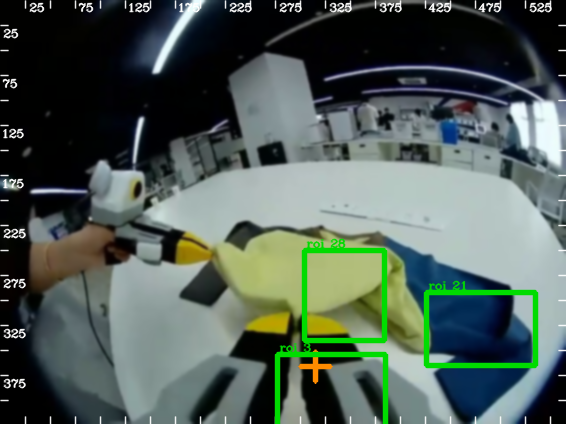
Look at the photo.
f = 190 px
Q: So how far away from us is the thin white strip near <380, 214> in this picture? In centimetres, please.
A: 38.1 centimetres
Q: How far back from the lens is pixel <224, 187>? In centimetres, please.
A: 102.5 centimetres
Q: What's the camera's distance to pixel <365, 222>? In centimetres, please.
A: 37.3 centimetres
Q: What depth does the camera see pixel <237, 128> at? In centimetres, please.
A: 317.9 centimetres
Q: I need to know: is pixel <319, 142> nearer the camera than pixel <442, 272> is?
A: no
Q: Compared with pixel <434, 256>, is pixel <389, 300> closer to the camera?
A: yes
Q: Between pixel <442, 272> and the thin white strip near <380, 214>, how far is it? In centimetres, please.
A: 20.5 centimetres
